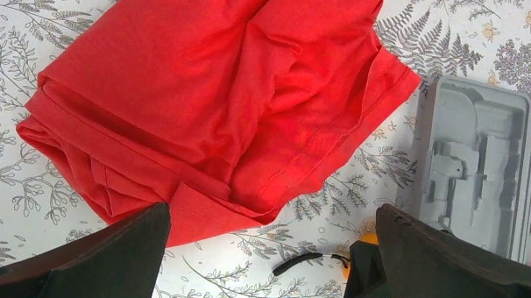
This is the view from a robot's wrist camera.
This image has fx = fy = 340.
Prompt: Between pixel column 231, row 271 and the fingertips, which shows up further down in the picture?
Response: pixel column 231, row 271

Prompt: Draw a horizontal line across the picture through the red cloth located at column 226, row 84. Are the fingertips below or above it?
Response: below

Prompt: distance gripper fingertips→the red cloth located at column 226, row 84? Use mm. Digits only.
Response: 168

